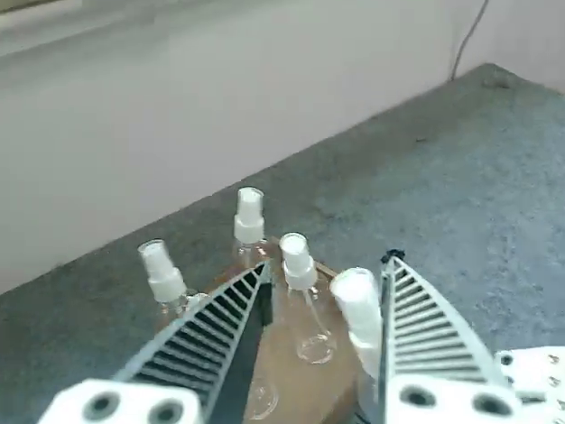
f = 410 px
Measured from the camera, the farther of the spot at pixel column 200, row 65 and the spot at pixel column 2, row 125 is the spot at pixel column 200, row 65.
In this image, the depth of the spot at pixel column 494, row 236 is roughly 17 in.
The spot at pixel column 2, row 125 and the spot at pixel column 200, row 65 sit about 8 in from each other.
The spot at pixel column 479, row 255 is at a depth of 17 in.
The spot at pixel column 99, row 143 has a depth from the camera of 18 in.
Seen from the camera, the spot at pixel column 266, row 27 lies at a depth of 19 in.
The spot at pixel column 560, row 281 has a depth from the camera of 15 in.
